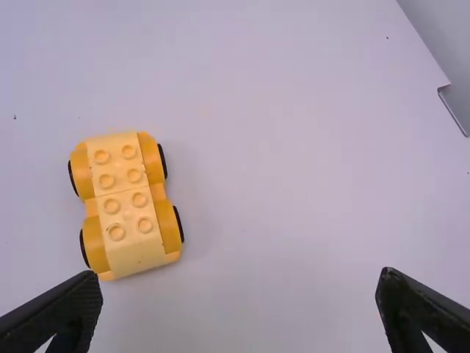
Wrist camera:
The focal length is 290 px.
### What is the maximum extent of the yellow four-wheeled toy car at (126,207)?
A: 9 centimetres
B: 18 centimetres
A: 9 centimetres

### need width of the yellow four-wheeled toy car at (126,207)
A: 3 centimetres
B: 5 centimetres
B: 5 centimetres

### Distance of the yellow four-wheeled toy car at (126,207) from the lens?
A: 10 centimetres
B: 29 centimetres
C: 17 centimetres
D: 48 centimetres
C: 17 centimetres

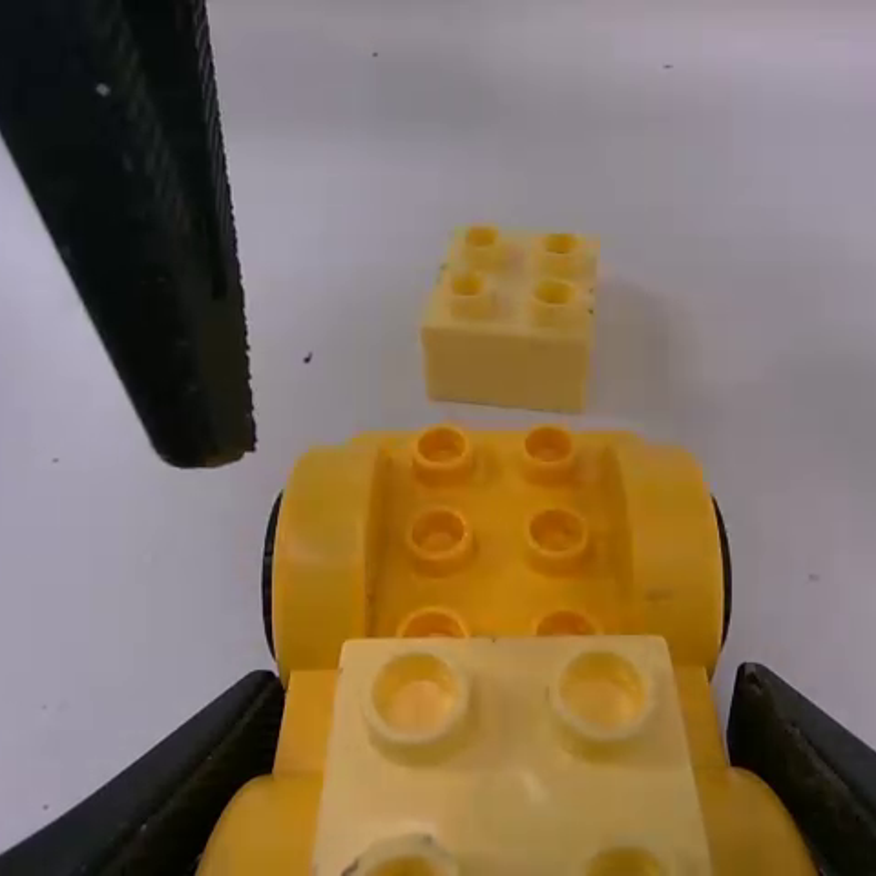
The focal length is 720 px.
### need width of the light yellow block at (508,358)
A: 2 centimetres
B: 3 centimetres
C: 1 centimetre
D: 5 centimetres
B: 3 centimetres

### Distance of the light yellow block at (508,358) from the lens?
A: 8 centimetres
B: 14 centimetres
B: 14 centimetres

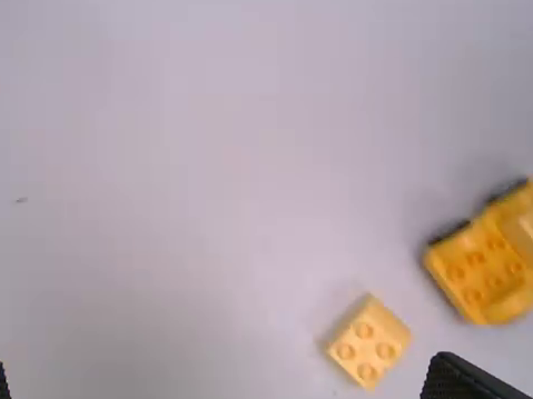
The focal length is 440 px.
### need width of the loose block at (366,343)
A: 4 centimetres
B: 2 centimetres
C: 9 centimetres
A: 4 centimetres

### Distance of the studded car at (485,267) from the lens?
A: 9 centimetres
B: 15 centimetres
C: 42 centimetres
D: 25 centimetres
D: 25 centimetres

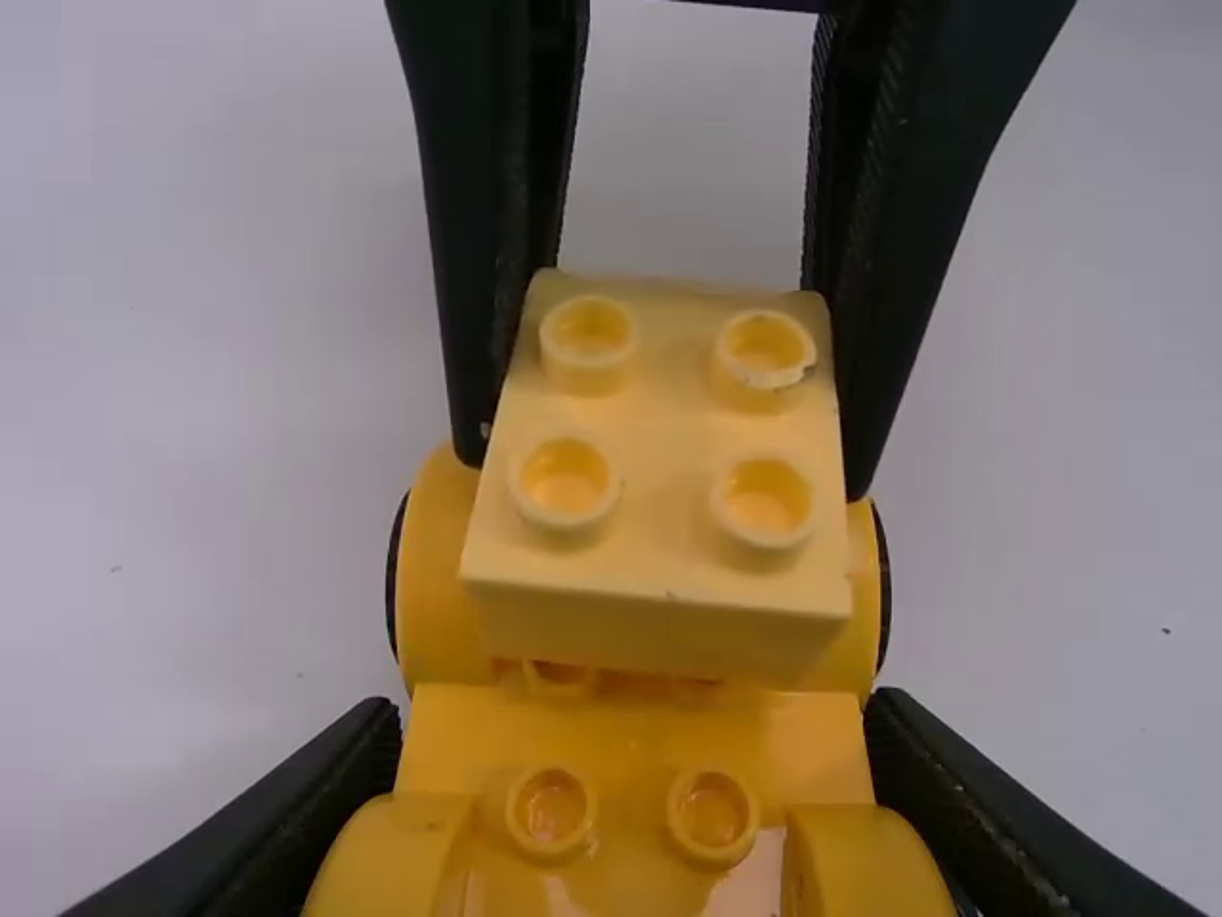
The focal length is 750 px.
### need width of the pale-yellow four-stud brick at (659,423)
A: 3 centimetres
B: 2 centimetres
A: 3 centimetres

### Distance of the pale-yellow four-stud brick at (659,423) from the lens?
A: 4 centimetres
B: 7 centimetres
B: 7 centimetres

